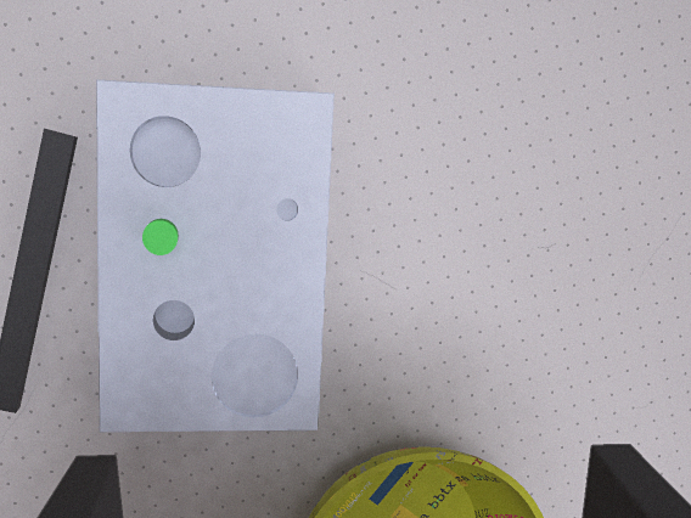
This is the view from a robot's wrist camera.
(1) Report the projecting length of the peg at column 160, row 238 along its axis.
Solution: 1.1cm
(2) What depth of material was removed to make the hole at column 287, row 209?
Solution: 0.4cm
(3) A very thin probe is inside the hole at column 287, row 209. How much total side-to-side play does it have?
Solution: 0.8cm
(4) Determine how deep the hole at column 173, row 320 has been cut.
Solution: 1.4cm
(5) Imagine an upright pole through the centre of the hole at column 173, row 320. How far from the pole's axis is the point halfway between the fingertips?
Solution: 3.7cm
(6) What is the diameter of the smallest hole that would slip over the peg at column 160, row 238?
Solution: 1.3cm
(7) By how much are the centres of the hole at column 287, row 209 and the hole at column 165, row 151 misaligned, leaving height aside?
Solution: 5.0cm
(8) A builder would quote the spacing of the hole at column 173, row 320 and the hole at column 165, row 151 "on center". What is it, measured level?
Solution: 6.3cm
